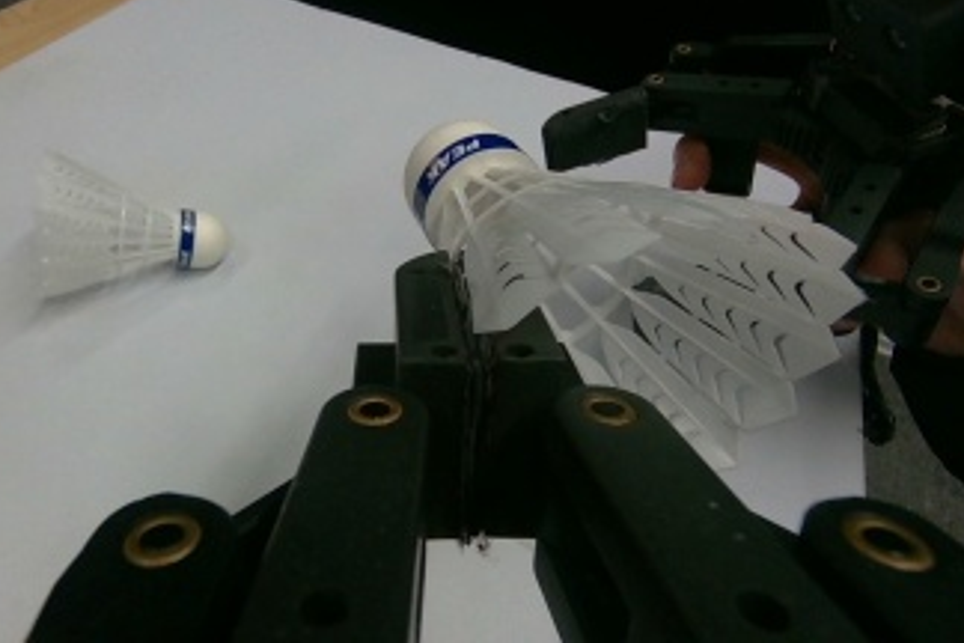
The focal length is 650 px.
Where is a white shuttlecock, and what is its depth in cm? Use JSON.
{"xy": [105, 236], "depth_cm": 26.1}
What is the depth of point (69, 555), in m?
0.211
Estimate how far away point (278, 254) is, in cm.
31.2
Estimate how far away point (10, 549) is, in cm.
21.1
